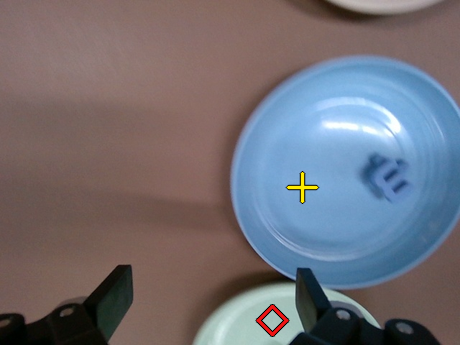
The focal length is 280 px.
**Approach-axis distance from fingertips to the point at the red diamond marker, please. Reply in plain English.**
The forward distance from the fingertips along the gripper's pointing direction to the point at the red diamond marker is 11.4 centimetres.

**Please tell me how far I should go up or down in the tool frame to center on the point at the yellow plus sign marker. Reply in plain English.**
Measured in the wrist cam image, the point at the yellow plus sign marker's vertical distance from the end effector's aim line is 4.4 centimetres up.

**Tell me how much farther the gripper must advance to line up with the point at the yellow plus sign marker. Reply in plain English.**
The axial distance from the jaws to the point at the yellow plus sign marker is 9.0 centimetres.

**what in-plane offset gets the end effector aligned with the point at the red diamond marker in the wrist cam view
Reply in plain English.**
Pointing the fingers straight at the point at the red diamond marker calls for a shift of 5.2 centimetres right and 9.9 centimetres down.

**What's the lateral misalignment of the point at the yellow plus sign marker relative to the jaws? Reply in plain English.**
The side-to-side move that centers the gripper on the point at the yellow plus sign marker is 7.3 centimetres right.

